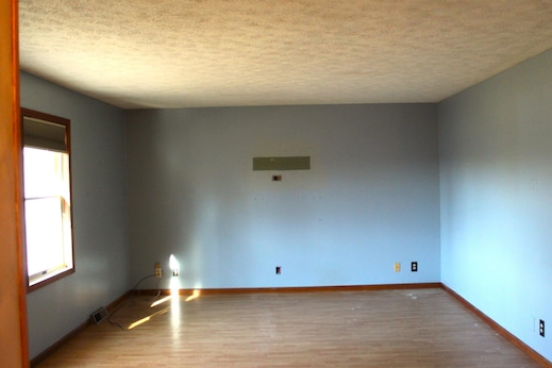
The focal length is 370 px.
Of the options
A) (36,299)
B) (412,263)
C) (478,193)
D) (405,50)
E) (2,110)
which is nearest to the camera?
(2,110)

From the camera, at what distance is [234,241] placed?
5.02m

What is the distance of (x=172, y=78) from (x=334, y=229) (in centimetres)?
279

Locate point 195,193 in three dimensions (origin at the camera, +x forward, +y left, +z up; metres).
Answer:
(5.05, 1.07, -0.12)

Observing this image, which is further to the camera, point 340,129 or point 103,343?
point 340,129

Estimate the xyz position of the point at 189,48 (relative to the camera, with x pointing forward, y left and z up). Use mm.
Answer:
(2569, 581, 923)

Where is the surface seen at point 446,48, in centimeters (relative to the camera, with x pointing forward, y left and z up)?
(258, -122, 97)

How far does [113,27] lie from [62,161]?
206cm

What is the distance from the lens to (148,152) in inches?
200

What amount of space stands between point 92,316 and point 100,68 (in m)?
2.62

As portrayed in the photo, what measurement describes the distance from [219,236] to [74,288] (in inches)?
68.6

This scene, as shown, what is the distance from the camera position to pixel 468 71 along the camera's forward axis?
3.24 m

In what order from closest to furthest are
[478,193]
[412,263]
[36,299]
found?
[36,299] → [478,193] → [412,263]

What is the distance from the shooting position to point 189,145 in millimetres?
5029

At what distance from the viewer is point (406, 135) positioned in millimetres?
4908

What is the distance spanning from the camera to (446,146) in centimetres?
466

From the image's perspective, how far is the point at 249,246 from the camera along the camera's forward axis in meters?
5.01

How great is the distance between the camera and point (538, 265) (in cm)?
285

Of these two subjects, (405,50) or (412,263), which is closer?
(405,50)

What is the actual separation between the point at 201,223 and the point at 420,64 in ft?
11.0

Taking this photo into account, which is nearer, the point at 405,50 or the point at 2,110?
the point at 2,110

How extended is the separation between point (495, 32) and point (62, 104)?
147 inches

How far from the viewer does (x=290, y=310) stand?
14.2ft
